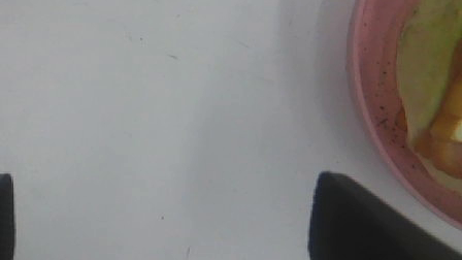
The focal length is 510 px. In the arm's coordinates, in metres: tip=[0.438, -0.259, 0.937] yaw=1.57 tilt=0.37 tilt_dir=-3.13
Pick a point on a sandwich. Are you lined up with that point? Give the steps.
Sandwich: at (454, 92)
Spot straight below the gripper: (158, 128)
Offset right in the picture ≈ 0.154 m
Offset up in the picture ≈ 0.024 m
Picture right, in the arm's axes = (cos(yaw), sin(yaw)) = (cos(1.57), sin(1.57)) = (0.001, 1.000)
Picture up, in the arm's axes = (-sin(yaw), cos(yaw)) = (-1.000, 0.001)
Move = offset right * picture right + offset up * picture up = 0.154 * (0.001, 1.000) + 0.024 * (-1.000, 0.001) = (-0.024, 0.154) m
New position = tip + move = (0.438, -0.259) + (-0.024, 0.154) = (0.414, -0.105) m
Length of the move = sqrt((-0.024)^2 + 0.154^2) = 0.156 m
Lined up (within 0.02 m)? 0.156 >= 0.02, so no
